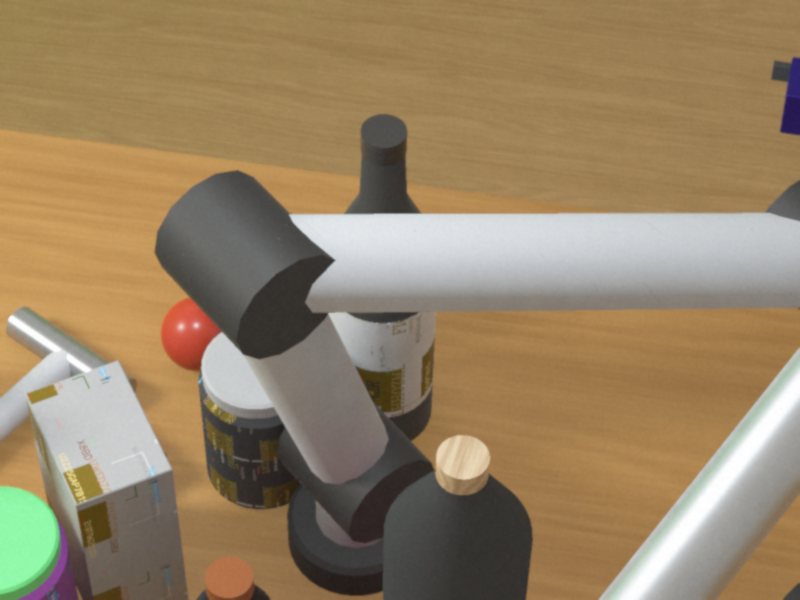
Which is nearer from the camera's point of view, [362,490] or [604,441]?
[362,490]

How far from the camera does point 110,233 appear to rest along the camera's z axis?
170.9cm

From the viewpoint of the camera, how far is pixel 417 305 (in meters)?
1.220

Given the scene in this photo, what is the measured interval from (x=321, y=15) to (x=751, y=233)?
1.943 m

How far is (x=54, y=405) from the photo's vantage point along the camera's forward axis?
1388mm

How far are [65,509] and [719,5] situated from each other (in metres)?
1.960

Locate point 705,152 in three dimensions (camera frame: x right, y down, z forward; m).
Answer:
(0.423, -0.204, 2.961)

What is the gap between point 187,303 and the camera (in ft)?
5.233

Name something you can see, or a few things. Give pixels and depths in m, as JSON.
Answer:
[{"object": "box", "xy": [109, 487], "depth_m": 1.349}]

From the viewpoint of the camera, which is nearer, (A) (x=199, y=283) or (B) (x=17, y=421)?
(A) (x=199, y=283)

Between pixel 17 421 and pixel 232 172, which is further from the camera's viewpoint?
pixel 17 421

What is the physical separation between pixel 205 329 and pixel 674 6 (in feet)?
5.624

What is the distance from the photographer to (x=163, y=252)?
1.214 metres

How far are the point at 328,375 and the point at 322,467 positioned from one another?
0.119 m

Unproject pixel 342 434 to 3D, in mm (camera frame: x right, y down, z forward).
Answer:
(-36, 85, 1358)

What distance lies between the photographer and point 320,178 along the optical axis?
5.739 ft

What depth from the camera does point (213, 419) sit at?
1475 millimetres

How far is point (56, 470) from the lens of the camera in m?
1.374
